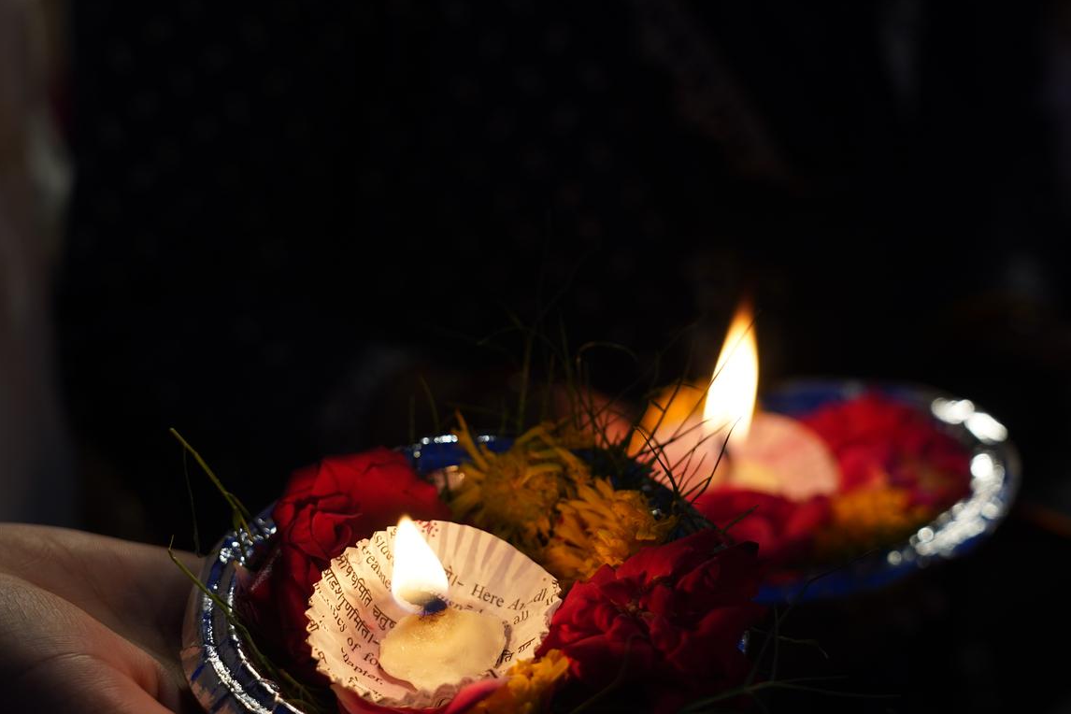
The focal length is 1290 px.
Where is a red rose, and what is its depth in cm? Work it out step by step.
Location: (325, 534)
Opposite edges: (259, 631), (395, 452)
Size in pixels = √((395 − 259)² + (631 − 452)²) = 225 px
Actual size ≈ 5.4 cm
Depth = focal length × actual size / size in pixels = 1290 × 5.4 / 225 = 31.0 cm
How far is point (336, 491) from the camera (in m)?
0.32
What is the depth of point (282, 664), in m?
0.30
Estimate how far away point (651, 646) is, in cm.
27.5
